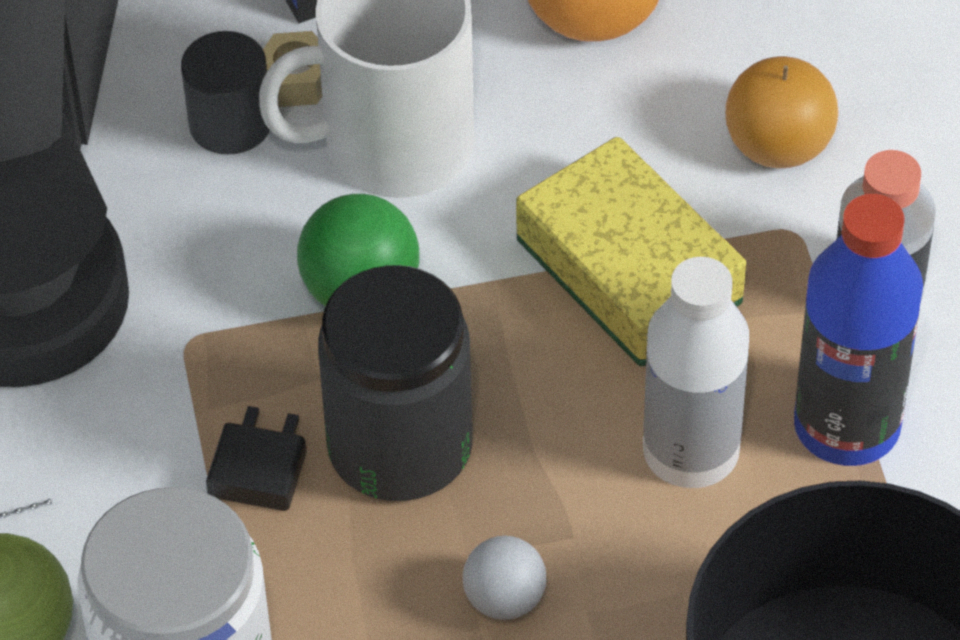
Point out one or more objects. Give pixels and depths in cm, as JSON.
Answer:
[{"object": "cylinder", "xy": [224, 91], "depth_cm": 189.9}, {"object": "charger", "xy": [257, 463], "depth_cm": 179.8}]

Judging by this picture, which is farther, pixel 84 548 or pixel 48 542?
pixel 48 542

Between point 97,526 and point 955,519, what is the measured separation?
42.0cm

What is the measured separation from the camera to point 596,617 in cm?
176.1

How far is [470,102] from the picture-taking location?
1.904 meters

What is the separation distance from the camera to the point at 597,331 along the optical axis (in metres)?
1.866

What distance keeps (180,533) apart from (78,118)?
0.365 m

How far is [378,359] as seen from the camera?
1.716m

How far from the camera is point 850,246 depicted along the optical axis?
168.8cm

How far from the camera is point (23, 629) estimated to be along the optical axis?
1701mm

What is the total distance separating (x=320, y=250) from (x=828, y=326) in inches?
11.21

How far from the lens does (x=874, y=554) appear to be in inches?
68.47

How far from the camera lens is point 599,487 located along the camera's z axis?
1.807 m

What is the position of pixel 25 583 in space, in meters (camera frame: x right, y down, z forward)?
(-0.226, 0.131, 1.704)

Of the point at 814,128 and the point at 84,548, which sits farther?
the point at 814,128

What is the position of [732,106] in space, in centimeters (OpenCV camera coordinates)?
(14.0, -11.9, 190.4)

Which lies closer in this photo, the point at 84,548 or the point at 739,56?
the point at 84,548

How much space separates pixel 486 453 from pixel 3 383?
10.37 inches
